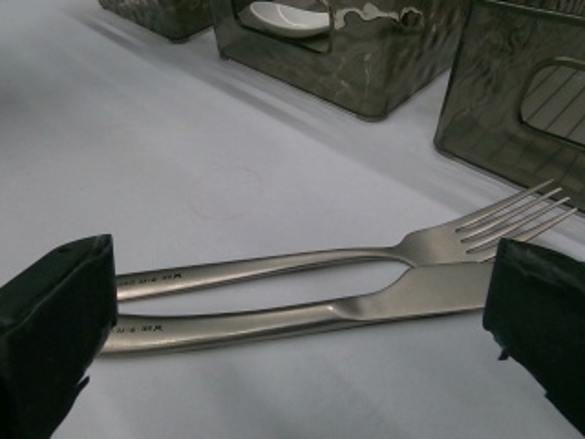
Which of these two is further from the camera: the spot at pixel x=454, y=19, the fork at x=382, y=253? the spot at pixel x=454, y=19
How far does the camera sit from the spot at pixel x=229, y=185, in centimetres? 20.7 centimetres
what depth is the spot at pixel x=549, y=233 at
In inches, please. 7.0 inches
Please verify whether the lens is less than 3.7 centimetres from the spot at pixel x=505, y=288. no
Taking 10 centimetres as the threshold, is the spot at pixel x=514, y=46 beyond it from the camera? yes
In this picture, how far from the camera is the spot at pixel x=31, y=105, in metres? 0.273 metres
